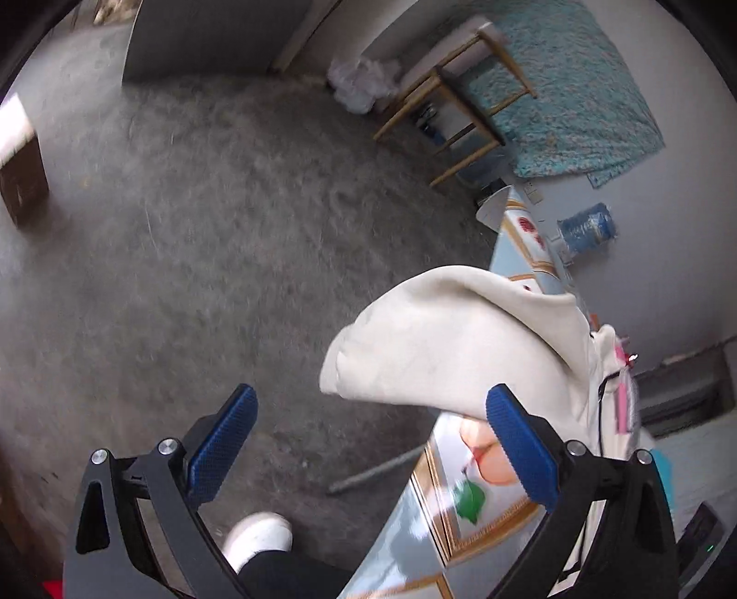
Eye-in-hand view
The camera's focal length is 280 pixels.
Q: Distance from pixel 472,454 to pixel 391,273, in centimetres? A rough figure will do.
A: A string stretched from pixel 391,273 to pixel 472,454 would measure 73 centimetres.
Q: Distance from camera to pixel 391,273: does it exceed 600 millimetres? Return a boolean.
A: True
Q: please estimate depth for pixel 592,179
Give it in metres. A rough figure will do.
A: Measured from the camera, pixel 592,179 is 1.26 metres away.
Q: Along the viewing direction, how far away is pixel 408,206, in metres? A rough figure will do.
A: The range from the camera to pixel 408,206 is 1.04 metres.
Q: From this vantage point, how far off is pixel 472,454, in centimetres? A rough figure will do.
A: The camera is separated from pixel 472,454 by 16 centimetres.
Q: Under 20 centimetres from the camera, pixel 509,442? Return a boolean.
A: True
